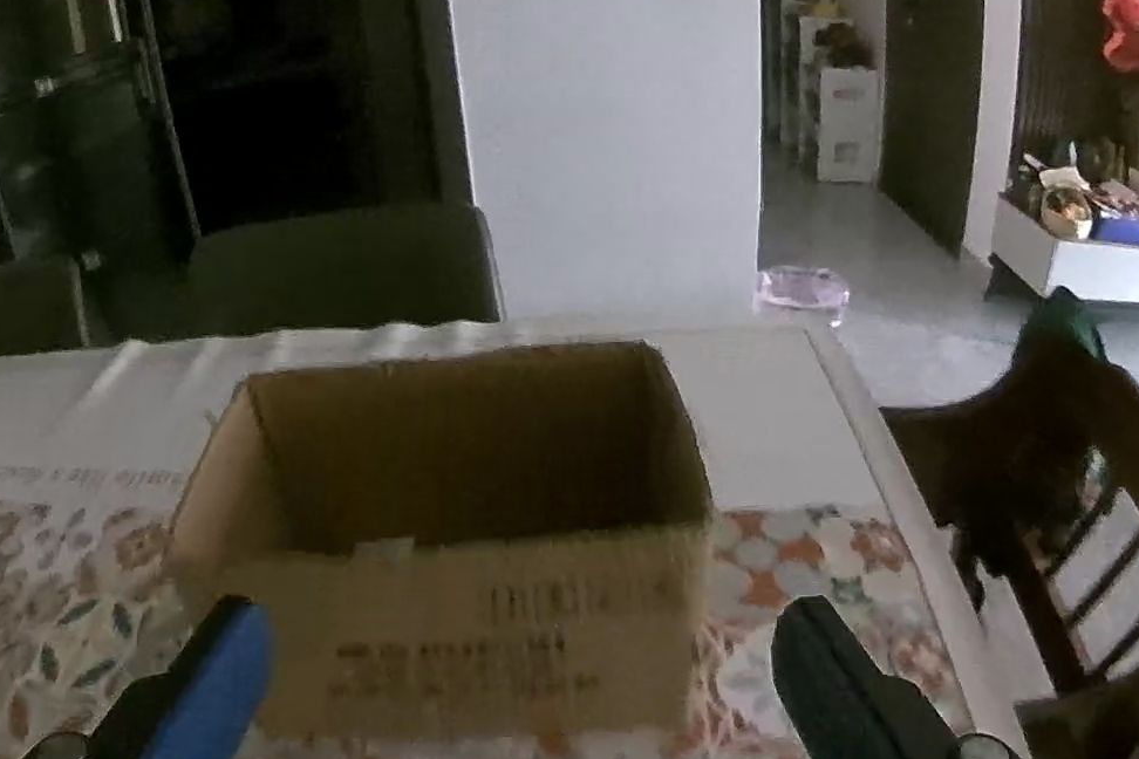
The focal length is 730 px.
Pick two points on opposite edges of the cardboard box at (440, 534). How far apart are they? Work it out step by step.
True size ≈ 19.8 cm
Opposite edges: (432, 361), (450, 738)
Size in pixels = √((450 − 432)² + (738 − 361)²) = 377 px
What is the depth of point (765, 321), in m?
0.69
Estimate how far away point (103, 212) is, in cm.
161.1
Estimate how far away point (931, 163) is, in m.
2.57
